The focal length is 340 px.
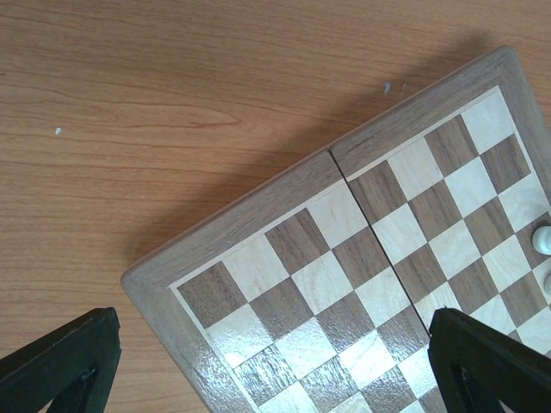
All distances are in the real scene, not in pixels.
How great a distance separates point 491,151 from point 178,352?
23.5 cm

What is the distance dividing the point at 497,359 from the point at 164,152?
7.64 inches

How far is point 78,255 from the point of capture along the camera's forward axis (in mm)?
207

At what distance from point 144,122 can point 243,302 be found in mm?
125

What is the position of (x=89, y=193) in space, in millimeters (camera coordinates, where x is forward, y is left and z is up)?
(205, 112, 9)

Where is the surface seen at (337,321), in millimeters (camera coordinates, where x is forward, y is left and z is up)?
(211, -41, -71)

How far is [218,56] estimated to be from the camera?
0.21 meters

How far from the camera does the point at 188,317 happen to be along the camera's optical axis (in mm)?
196

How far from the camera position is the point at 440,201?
0.22 meters

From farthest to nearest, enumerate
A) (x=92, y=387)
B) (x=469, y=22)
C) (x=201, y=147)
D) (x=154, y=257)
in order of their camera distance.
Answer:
(x=469, y=22), (x=201, y=147), (x=154, y=257), (x=92, y=387)

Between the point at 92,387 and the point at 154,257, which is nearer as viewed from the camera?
the point at 92,387

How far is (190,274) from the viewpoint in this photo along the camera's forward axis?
19.4 cm

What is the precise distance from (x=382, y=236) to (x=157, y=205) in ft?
0.47

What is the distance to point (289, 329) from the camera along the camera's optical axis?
0.677 feet

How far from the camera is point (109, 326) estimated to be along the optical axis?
0.09 meters

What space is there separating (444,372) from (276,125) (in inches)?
6.73

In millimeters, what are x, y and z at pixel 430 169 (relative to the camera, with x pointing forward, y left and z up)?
(213, -100, 24)

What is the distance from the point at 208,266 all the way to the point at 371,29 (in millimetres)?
189

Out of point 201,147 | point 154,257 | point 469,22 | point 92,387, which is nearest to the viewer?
point 92,387

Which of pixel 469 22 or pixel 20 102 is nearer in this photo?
pixel 20 102

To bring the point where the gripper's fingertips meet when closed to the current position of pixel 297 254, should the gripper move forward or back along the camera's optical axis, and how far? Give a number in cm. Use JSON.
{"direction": "forward", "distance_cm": 10.8}

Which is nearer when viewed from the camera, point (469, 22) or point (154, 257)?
point (154, 257)

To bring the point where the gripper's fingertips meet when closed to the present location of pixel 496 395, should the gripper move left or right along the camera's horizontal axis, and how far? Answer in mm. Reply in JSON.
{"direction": "right", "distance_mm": 45}

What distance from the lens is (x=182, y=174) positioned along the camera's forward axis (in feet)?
0.70

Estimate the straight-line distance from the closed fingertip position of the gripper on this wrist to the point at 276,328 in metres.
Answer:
0.12

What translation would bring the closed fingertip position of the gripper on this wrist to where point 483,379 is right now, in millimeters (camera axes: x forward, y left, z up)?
(-24, -44, -2)

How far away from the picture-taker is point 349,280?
210 mm
